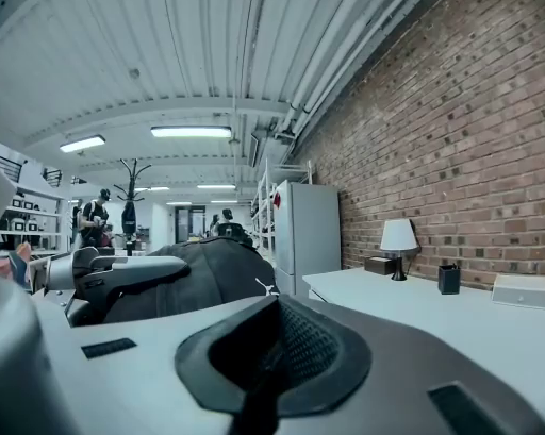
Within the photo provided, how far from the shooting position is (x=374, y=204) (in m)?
1.147

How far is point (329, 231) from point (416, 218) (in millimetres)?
790

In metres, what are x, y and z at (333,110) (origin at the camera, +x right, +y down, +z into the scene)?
(0.703, -1.252, 1.586)

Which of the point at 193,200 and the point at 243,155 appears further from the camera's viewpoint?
the point at 193,200

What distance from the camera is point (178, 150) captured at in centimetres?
329.1

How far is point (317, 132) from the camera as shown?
2011 mm

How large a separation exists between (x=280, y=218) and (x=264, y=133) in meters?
1.818

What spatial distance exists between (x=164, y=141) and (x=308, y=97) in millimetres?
2991

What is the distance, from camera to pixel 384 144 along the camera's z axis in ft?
3.223

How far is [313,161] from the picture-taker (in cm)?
219.3

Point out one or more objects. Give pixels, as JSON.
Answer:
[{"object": "backpack", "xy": [197, 266]}, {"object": "table", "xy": [436, 313]}]

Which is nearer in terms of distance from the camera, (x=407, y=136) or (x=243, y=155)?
(x=407, y=136)

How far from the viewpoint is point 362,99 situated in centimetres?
112.2

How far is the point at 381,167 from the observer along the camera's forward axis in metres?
1.045

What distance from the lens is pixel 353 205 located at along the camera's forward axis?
139.2 cm

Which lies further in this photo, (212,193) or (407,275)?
(212,193)

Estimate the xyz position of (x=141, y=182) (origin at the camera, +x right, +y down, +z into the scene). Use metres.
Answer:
(-4.136, -1.093, 4.215)

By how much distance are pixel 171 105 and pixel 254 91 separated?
1164 millimetres
